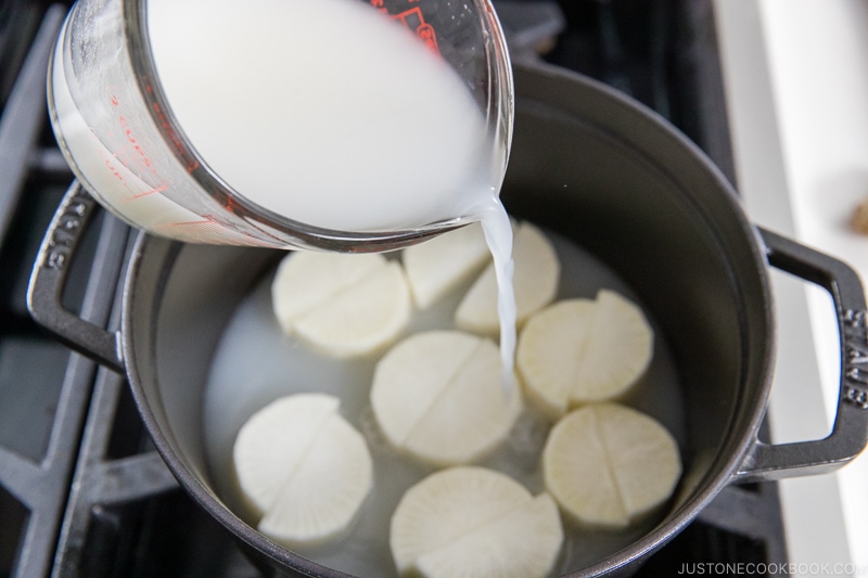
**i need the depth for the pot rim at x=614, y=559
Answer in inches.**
16.0 inches.

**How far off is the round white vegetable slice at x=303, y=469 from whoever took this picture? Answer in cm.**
50.2 centimetres.

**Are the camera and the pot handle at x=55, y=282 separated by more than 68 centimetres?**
No.

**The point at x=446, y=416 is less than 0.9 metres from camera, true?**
Yes.

